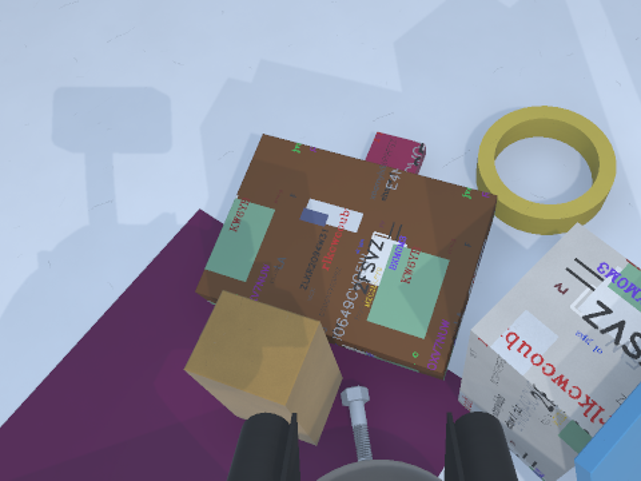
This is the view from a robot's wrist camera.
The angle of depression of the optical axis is 62 degrees.
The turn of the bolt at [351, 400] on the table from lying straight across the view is 82 degrees.
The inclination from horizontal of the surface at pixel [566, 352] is 0 degrees.
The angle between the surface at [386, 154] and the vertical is 90 degrees.
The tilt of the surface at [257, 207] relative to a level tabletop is 8 degrees.
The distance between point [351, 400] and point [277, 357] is 0.10 m.
